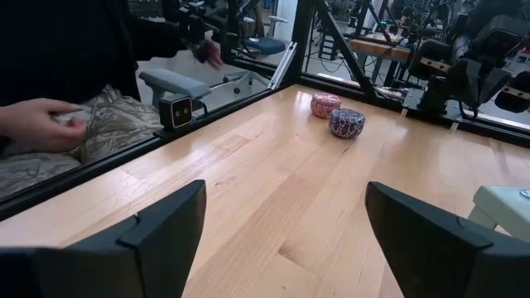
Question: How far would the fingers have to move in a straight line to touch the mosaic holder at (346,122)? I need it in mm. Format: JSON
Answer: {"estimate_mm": 392}

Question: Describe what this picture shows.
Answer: A gripper's dark fingers reach over a table with two small round patterned objects on it, while a person sits beside the table and robotic equipment stands in the background.

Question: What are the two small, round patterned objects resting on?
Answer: They are resting on the tabletop.

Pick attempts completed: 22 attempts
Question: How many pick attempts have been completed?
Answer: 22 pick attempts have been completed.

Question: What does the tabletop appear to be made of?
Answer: Light-coloured wood

